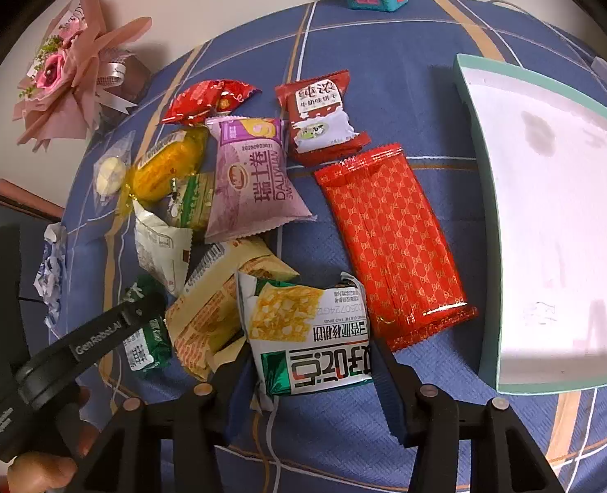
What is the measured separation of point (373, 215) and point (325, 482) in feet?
0.550

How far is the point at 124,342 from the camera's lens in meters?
0.156

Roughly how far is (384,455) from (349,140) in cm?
19.0

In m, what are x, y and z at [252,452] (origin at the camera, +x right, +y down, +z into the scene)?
(-0.037, 0.137, 0.125)

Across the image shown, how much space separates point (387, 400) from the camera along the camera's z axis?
76 mm

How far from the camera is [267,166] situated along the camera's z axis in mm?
140

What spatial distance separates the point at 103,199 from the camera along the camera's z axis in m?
0.264

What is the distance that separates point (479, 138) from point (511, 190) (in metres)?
0.038

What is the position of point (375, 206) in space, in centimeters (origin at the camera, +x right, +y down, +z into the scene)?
(4.0, -2.3, 13.8)

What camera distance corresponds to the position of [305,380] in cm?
9.3

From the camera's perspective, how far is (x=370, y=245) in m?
0.134

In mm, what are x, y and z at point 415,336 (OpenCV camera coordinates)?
(56, 44, 112)

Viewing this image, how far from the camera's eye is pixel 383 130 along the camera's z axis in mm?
157

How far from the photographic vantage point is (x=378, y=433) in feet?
0.351

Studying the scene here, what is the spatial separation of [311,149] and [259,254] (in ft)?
0.238

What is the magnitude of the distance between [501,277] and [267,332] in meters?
0.106

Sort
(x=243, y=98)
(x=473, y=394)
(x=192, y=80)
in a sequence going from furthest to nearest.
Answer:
(x=192, y=80)
(x=243, y=98)
(x=473, y=394)

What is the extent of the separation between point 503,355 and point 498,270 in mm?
51

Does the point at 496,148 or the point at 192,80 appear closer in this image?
the point at 496,148

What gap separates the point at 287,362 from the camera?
0.307ft

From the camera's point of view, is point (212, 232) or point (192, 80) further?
point (192, 80)

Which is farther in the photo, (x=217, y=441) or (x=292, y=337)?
(x=292, y=337)

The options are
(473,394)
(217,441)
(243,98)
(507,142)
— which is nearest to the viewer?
(217,441)
